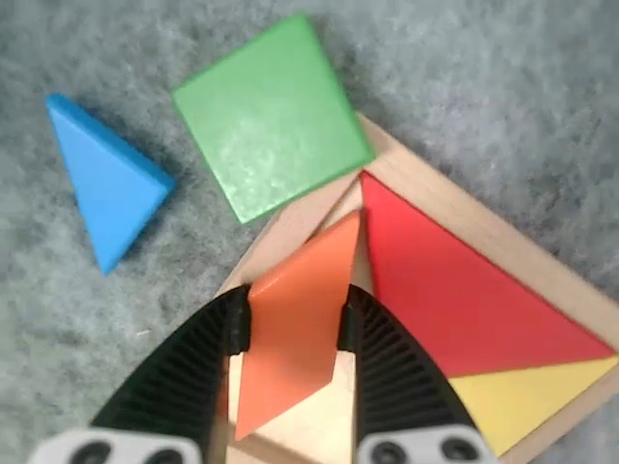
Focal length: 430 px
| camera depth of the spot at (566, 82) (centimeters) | 11.0 |
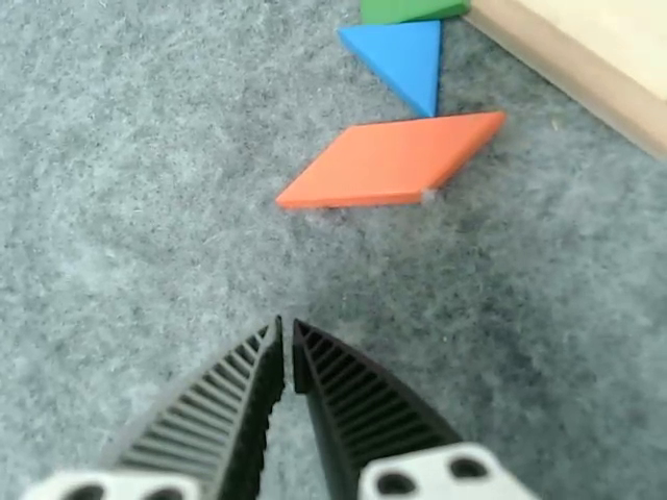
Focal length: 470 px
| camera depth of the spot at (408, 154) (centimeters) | 13.2 |
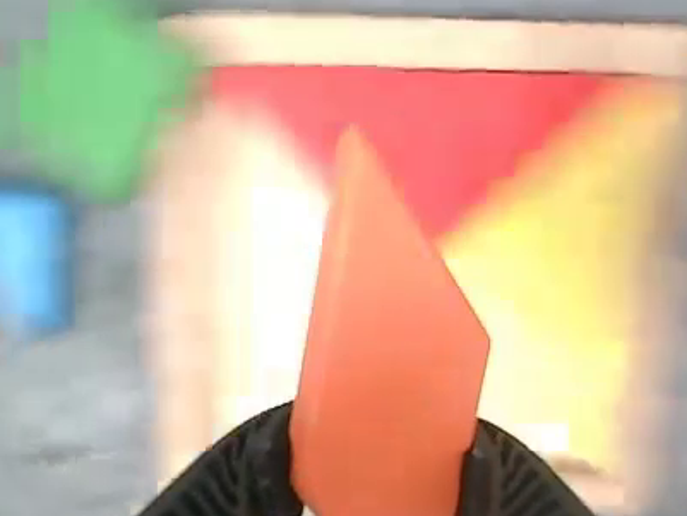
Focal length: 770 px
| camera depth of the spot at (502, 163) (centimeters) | 18.3 |
